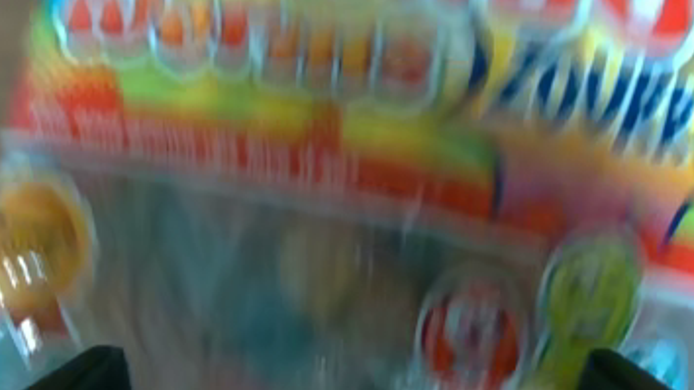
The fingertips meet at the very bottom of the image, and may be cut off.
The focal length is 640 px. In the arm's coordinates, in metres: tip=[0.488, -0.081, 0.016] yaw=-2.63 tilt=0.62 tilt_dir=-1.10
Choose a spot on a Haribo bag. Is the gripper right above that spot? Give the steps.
Haribo bag: pixel (375, 181)
Where the gripper would land: (341, 378)
Gap right in the picture ≈ 0.005 m
Gap up in the picture ≈ 0.032 m
Picture right, in the arm's axes = (cos(yaw), sin(yaw)) = (cos(-2.63), sin(-2.63)) = (-0.872, -0.490)
Picture up, in the arm's axes = (-sin(yaw), cos(yaw)) = (0.490, -0.872)
Move = gap right * picture right + gap up * picture up = 0.005 * (-0.872, -0.490) + 0.032 * (0.490, -0.872) = (0.011, -0.030) m
New position = tip + move = (0.488, -0.081) + (0.011, -0.030) = (0.499, -0.111) m
Distance to move = sqrt(0.011^2 + (-0.030)^2) = 0.032 m
Lined up (within 0.02 m)? 0.032 >= 0.02, so no
